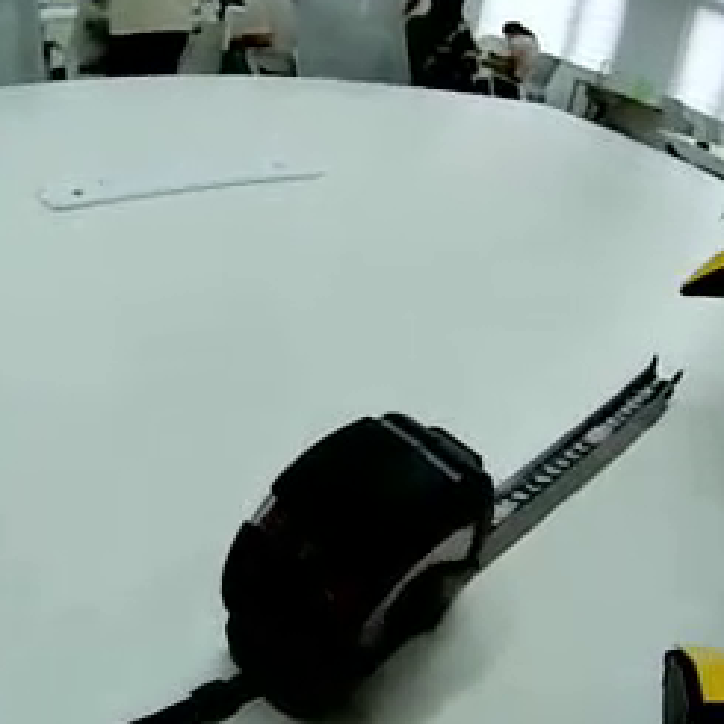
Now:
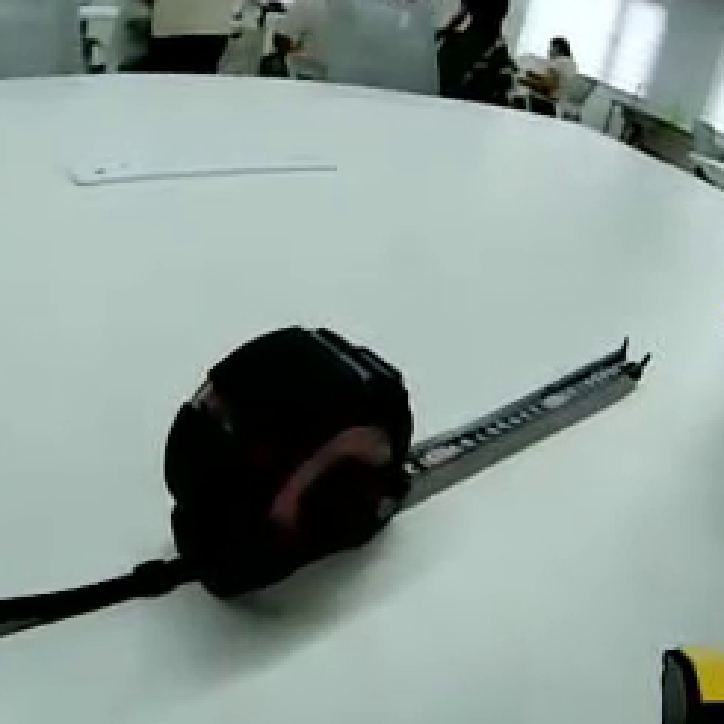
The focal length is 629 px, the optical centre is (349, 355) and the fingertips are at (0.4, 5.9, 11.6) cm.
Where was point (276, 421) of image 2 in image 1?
[353, 534]
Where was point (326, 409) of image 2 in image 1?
[411, 518]
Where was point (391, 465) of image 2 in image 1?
[469, 554]
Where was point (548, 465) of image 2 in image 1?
[599, 506]
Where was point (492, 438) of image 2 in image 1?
[543, 487]
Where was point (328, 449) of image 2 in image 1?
[418, 565]
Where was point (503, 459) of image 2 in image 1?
[557, 507]
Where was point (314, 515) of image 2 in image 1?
[394, 623]
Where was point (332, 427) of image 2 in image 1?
[423, 542]
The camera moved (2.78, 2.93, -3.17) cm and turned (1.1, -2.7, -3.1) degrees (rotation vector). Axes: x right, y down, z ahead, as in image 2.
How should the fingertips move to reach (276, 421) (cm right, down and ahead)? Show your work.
In image 1: (353, 534)
Lens distortion: small
Corrected for the turn = (353, 534) rotated by (-1.1, 2.7, 3.1) degrees = (373, 548)
Shift in y = 548 - 421 = 127 px
Pixels from centre = 548 - 355 = 193 px
Depth = (focal length * move down - pixels from centre * move ahead) / shift = (629 * 2.93 - 193 * (-3.17)) / 127 = (1842.97 - (-611.81)) / 127 = 2454.78 / 127 = 19.3 cm
Right of the camera = (x - centre x) * depth / focal length = (276 - 349) * 19.3 / 629 = -2.2 cm
Down from the camera = (y - centre y) * depth / focal length = (421 - 355) * 19.3 / 629 = 2.0 cm
Offset = (right, down, depth) - fingertips = (-2.2, 2.0, 19.3) - (0.4, 5.9, 11.6) = (-2.6, -3.9, 7.7) cm
Would the fingertips close on that exact spot? no
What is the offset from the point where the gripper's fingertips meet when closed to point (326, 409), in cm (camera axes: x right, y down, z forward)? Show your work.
In image 1: (411, 518)
Lens distortion: small
Corrected for the turn = (411, 518) rotated by (-1.1, 2.7, 3.1) degrees = (432, 536)
Shift in y = 536 - 409 = 127 px
Pixels from centre = 536 - 355 = 181 px
Depth = (focal length * move down - pixels from centre * move ahead) / shift = (629 * 2.93 - 181 * (-3.17)) / 127 = (1842.97 - (-573.77)) / 127 = 2416.74 / 127 = 19.0 cm
Right of the camera = (x - centre x) * depth / focal length = (326 - 349) * 19.0 / 629 = -0.7 cm
Down from the camera = (y - centre y) * depth / focal length = (409 - 355) * 19.0 / 629 = 1.6 cm
Offset = (right, down, depth) - fingertips = (-0.7, 1.6, 19.0) - (0.4, 5.9, 11.6) = (-1.1, -4.3, 7.4) cm
Would the fingertips close on that exact spot? no
